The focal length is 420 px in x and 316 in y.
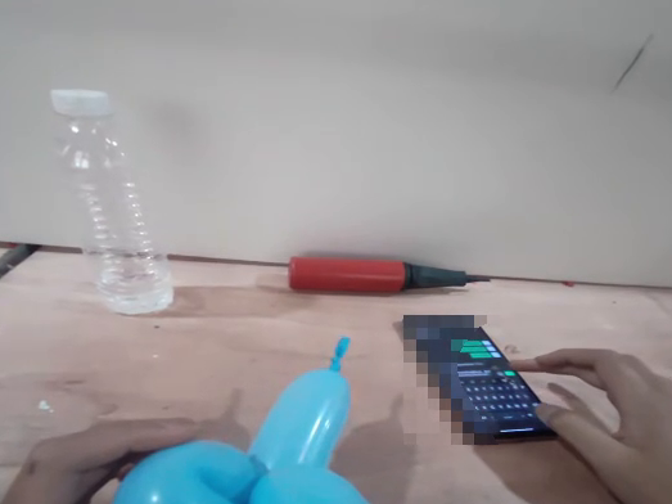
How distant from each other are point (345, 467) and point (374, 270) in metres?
0.252

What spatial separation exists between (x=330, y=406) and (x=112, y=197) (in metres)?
0.250

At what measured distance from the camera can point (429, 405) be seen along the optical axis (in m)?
0.305

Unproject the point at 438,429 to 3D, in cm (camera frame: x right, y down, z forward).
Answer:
(7.4, 17.0, 28.0)

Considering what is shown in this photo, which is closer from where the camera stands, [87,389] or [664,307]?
[87,389]

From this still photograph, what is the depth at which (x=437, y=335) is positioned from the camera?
387mm

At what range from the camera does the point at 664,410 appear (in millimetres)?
237

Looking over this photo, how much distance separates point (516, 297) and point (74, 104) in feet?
1.547

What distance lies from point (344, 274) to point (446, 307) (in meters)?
0.119

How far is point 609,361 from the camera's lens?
10.60 inches

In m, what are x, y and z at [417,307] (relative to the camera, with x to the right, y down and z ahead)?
(0.085, 0.078, 0.432)

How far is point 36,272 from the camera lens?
418 mm

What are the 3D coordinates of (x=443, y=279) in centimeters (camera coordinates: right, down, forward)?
(11.8, 4.2, 46.3)

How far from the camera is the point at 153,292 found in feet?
1.203

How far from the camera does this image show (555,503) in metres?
0.233

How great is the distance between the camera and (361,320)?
1.308 ft

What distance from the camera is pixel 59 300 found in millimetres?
380

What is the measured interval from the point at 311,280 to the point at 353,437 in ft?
0.692

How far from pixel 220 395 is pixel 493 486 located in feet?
0.647
